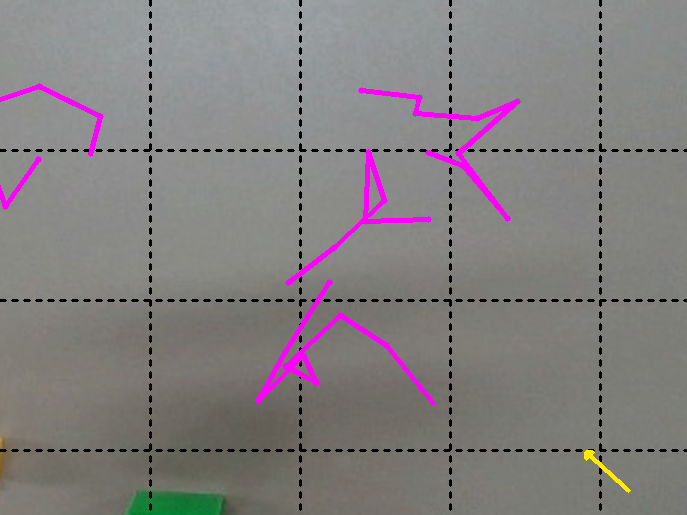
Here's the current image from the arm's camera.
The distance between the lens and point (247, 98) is 21.1 inches.
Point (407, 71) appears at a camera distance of 21.3 inches.
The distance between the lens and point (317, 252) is 21.9 inches.
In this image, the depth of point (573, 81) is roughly 21.7 inches.
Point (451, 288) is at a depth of 22.4 inches.
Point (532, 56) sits 21.5 inches from the camera.
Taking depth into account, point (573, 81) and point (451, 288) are 6.1 inches apart.
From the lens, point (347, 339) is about 22.4 inches away.
